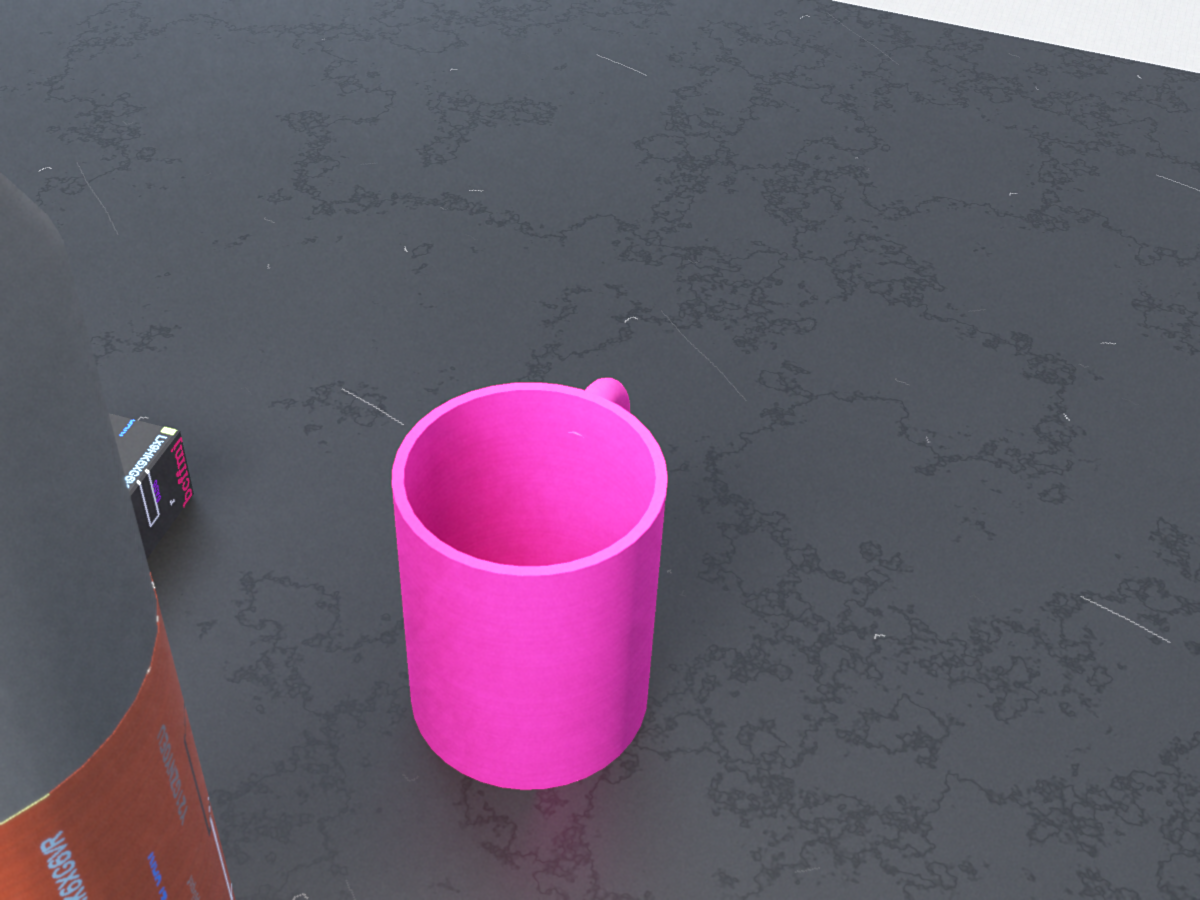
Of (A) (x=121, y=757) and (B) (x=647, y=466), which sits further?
(B) (x=647, y=466)

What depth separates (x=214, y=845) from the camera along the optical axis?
1.068ft

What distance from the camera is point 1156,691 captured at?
0.469 metres

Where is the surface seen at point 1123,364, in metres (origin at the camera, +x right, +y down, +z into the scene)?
(0.204, -0.033, 0.585)

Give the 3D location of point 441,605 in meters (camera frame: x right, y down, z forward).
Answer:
(-0.041, 0.040, 0.391)

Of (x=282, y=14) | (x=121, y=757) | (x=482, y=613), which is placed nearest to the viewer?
(x=121, y=757)

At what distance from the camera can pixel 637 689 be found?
43.3 cm

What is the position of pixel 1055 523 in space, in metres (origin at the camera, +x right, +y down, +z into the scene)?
(0.158, 0.026, 0.521)

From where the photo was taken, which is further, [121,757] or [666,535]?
[666,535]

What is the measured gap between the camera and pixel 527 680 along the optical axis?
40.1 centimetres

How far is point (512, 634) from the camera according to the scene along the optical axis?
15.26 inches

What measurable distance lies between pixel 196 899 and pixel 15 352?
14.9 cm

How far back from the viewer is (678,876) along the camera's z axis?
0.417 m

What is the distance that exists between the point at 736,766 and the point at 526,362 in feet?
0.638

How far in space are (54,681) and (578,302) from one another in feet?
1.258

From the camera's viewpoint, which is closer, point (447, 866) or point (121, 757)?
point (121, 757)

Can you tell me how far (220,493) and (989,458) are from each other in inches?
10.77

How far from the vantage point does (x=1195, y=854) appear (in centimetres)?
42.7

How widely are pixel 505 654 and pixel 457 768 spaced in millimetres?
63

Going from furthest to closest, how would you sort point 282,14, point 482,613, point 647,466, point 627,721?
1. point 282,14
2. point 627,721
3. point 647,466
4. point 482,613

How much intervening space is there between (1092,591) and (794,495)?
104 mm

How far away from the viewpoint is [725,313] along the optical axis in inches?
23.62

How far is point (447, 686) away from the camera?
1.359ft
